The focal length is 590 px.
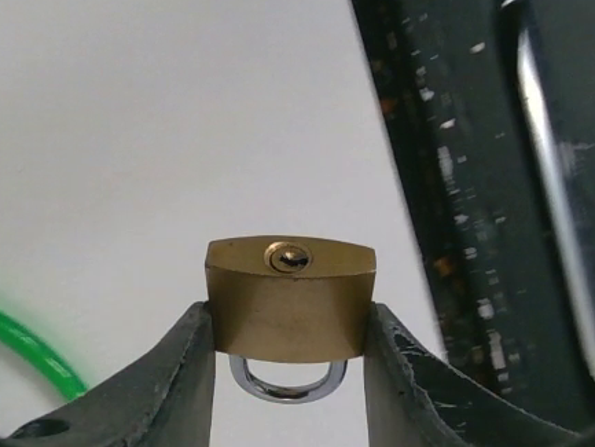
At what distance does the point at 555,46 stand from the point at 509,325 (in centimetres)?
13.9

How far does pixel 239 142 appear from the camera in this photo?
0.910 feet

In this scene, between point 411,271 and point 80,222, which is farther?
point 411,271

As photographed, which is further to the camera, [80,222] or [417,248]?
[417,248]

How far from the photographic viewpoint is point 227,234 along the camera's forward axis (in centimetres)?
28.0

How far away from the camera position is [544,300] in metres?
0.301

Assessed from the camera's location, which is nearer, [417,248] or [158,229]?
[158,229]

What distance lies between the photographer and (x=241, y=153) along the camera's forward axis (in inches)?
10.94

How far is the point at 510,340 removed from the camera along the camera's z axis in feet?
0.986

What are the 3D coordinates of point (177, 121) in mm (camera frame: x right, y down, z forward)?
(-55, -46, 273)

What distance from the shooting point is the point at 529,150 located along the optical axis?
29.2cm

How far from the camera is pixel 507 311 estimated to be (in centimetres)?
29.9

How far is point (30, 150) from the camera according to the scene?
10.47 inches

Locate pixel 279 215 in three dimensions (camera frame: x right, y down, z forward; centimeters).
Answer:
(-0.8, -0.4, 28.3)

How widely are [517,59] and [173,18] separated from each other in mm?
163

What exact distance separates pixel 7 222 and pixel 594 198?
0.282m

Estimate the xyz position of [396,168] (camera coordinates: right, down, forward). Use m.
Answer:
(0.049, -0.027, 0.291)

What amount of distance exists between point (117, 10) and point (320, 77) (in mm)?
96

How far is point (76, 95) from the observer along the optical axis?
266mm

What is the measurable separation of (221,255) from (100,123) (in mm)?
166

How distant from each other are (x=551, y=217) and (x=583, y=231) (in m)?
0.017
